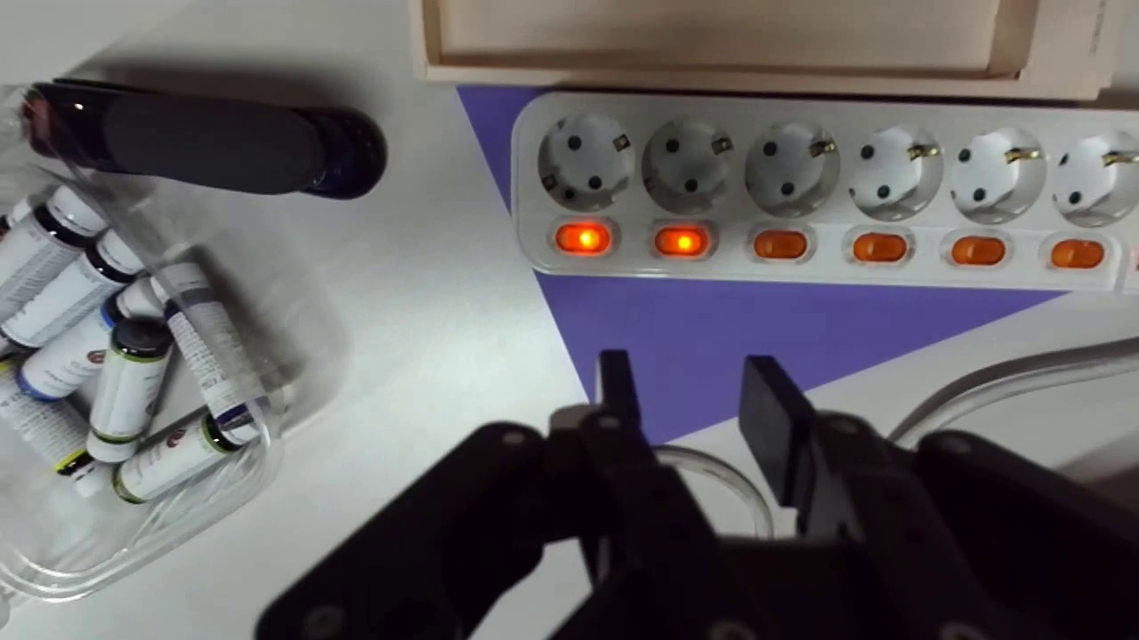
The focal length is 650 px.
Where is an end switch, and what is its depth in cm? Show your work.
Location: (582, 237)
Edge pixels: (555, 238), (611, 238)
Span in the image = 611 − 555 = 56 px
Actual span ≈ 2.4 cm
Depth = focal length × actual span ÷ span in the image = 650 × 2.4 ÷ 56 = 27.9 cm
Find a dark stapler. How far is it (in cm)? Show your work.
Location: (214, 142)
Edge pixels: (200, 186), (209, 97)
Span in the image = √((209 − 200)² + (186 − 97)²) = 89 px
Actual span ≈ 3.4 cm
Depth = focal length × actual span ÷ span in the image = 650 × 3.4 ÷ 89 = 24.8 cm
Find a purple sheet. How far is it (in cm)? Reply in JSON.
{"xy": [713, 321], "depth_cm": 32.2}
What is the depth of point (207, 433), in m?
0.31
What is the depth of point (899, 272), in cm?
28.0
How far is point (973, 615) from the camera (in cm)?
7.2
